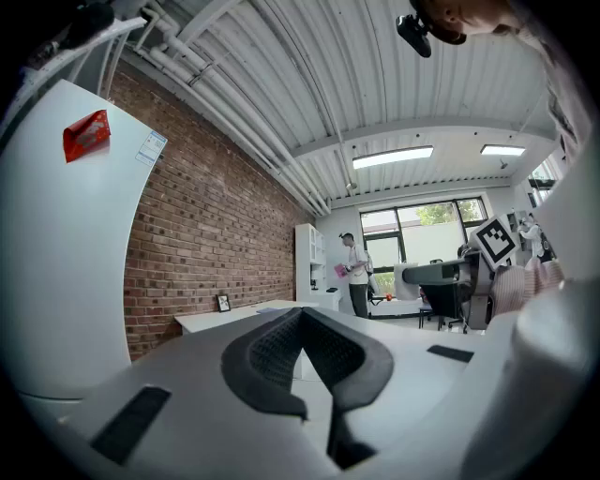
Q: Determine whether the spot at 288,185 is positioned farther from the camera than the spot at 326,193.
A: no
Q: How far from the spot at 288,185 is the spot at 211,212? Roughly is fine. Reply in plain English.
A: Measured in 3D, the distance from the spot at 211,212 to the spot at 288,185 is 1.4 meters.
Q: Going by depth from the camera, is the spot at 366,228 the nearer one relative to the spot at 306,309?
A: no
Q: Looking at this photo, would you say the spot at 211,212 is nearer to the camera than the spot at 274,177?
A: yes
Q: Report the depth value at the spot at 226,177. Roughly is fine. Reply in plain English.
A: The spot at 226,177 sits 1.3 meters from the camera.
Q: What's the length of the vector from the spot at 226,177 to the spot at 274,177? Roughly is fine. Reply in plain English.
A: From the spot at 226,177 to the spot at 274,177 it is 0.9 meters.
